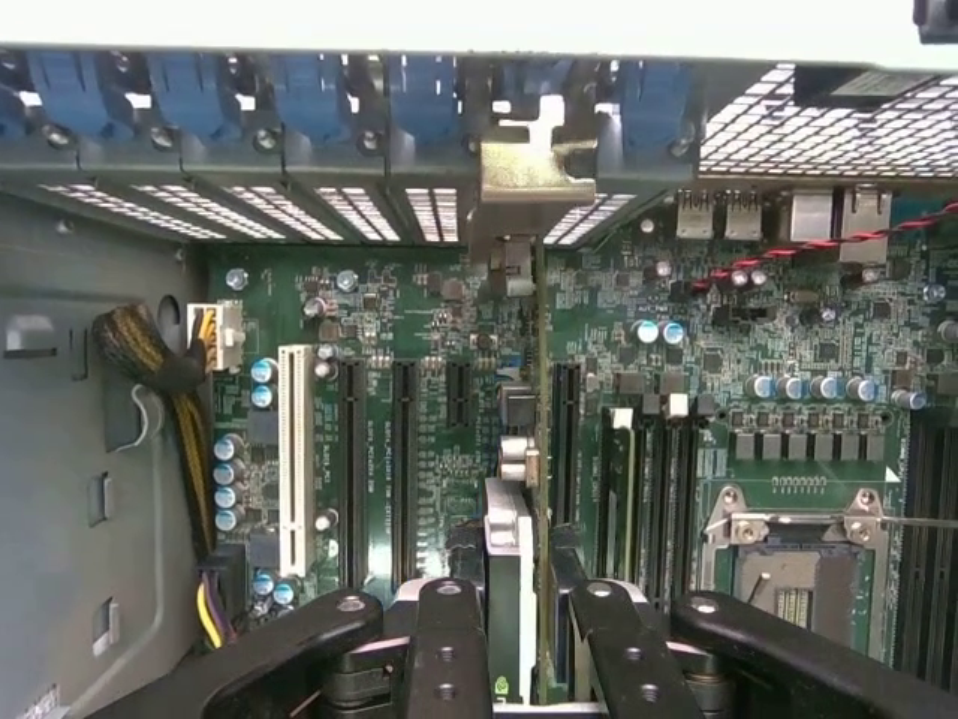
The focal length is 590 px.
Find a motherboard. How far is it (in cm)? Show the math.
Location: (726, 420)
Edges: (214, 397), (907, 441)
Span in pixels = √((907 − 214)² + (441 − 397)²) = 694 px
Real span ≈ 27.5 cm
Depth = focal length × real span / span in pixels = 590 × 27.5 / 694 = 23.4 cm
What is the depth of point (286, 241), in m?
0.22
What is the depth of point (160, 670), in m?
0.20
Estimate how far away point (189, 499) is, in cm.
22.1
